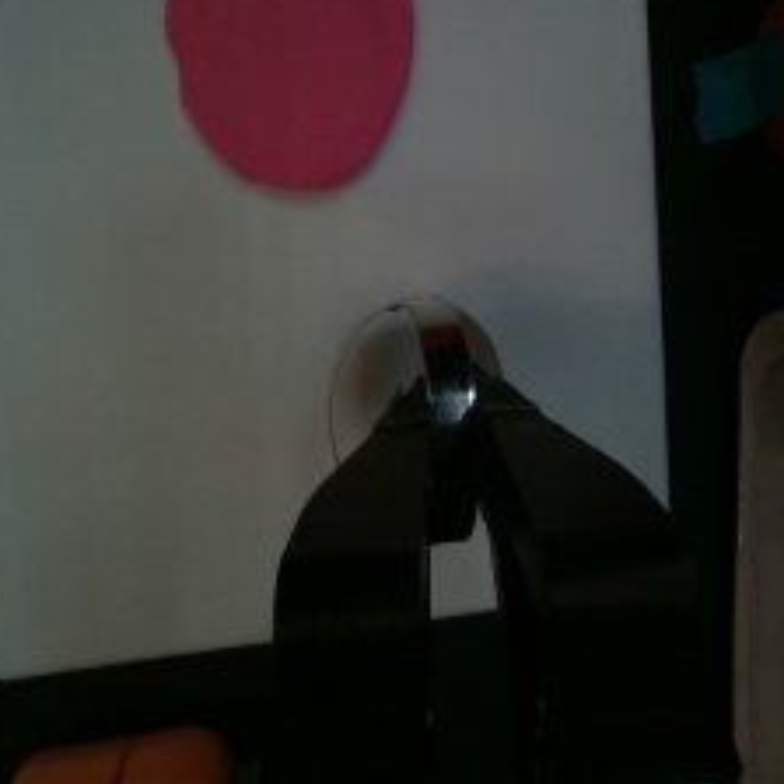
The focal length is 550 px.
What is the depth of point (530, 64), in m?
0.198
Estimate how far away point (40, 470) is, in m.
0.201
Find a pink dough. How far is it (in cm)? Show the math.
Location: (292, 40)
Edges: (169, 42), (414, 42)
Span in pixels = 414 − 169 = 245 px
Actual span ≈ 8.6 cm
Depth = focal length × actual span ÷ span in pixels = 550 × 8.6 ÷ 245 = 19.3 cm
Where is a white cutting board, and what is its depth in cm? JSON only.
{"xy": [117, 418], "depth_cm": 20.0}
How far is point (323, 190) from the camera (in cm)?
19.7
